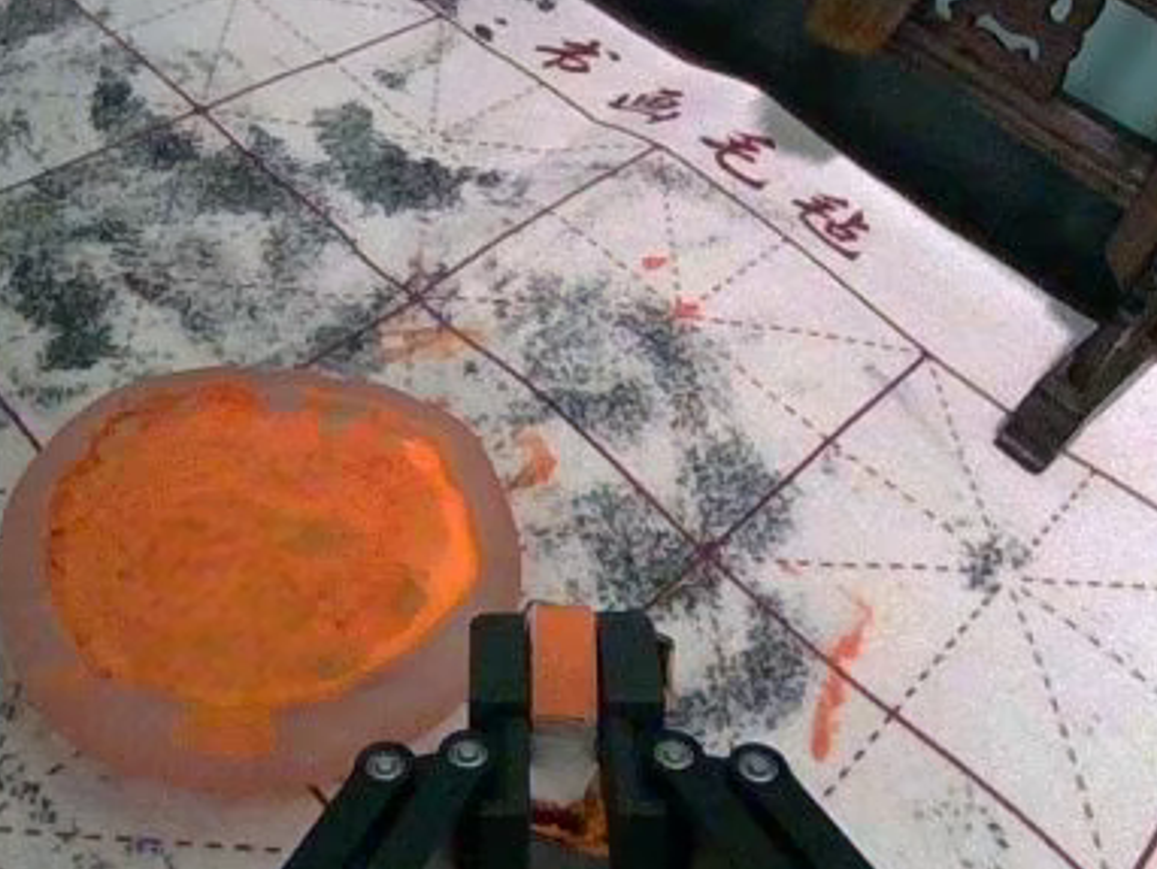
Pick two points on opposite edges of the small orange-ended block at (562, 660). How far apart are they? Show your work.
Real span ≈ 1.5 cm
Opposite edges: (561, 606), (565, 727)
Apparent span = √((565 − 561)² + (727 − 606)²) = 121 px
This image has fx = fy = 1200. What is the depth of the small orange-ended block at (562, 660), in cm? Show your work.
Distance = focal length × real span / apparent span = 1200 × 1.5 / 121 = 14.9 cm
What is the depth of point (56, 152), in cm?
34.0
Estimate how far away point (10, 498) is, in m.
0.241
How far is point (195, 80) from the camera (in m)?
0.372
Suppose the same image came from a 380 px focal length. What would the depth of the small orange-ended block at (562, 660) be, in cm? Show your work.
Distance = focal length × real span / apparent span = 380 × 1.5 / 121 = 4.7 cm
